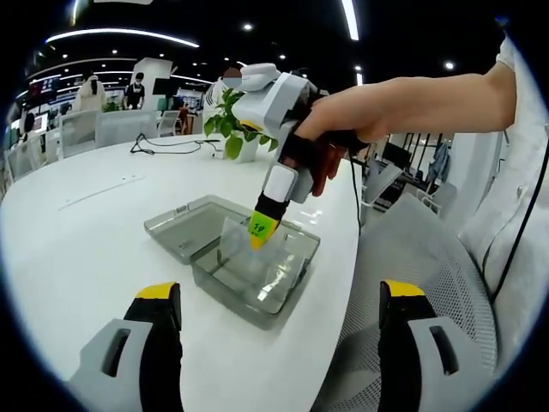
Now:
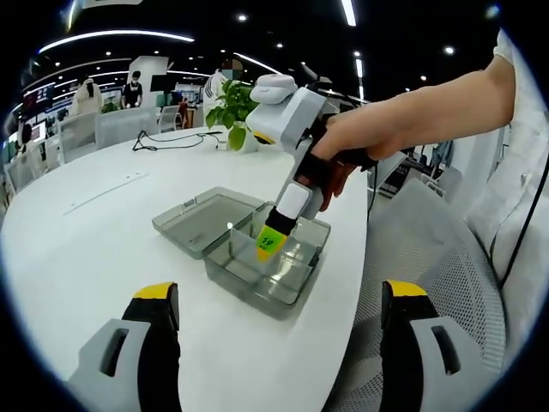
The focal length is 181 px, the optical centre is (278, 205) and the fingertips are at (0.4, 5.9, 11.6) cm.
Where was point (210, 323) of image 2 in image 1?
[195, 327]
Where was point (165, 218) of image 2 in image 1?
[157, 222]
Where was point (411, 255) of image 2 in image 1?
[402, 270]
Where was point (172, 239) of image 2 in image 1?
[162, 244]
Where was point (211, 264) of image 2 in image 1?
[198, 271]
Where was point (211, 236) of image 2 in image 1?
[200, 242]
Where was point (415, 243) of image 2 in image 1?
[407, 258]
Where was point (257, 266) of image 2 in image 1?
[244, 274]
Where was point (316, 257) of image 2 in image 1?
[304, 268]
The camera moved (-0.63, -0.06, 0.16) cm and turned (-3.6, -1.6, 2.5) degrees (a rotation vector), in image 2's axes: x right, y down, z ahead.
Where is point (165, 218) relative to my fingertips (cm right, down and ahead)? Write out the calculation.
In image 1: (157, 222)
Lens distortion: too large to triangulate
Estimated depth ≈ 24.2 cm
Right of the camera ≈ -17.5 cm
Down from the camera ≈ 2.1 cm
From the fingertips = (right, down, depth) - fingertips = (-17.5, 2.1, 24.2) - (0.4, 5.9, 11.6) = (-17.9, -3.8, 12.6) cm
Between the fingers? no
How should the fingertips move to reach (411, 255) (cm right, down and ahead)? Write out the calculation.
In image 1: (402, 270)
Lens distortion: too large to triangulate
Estimated depth ≈ 21.6 cm
Right of the camera ≈ 20.5 cm
Down from the camera ≈ 7.8 cm
From the fingertips = (right, down, depth) - fingertips = (20.5, 7.8, 21.6) - (0.4, 5.9, 11.6) = (20.1, 1.9, 10.0) cm
Between the fingers? no
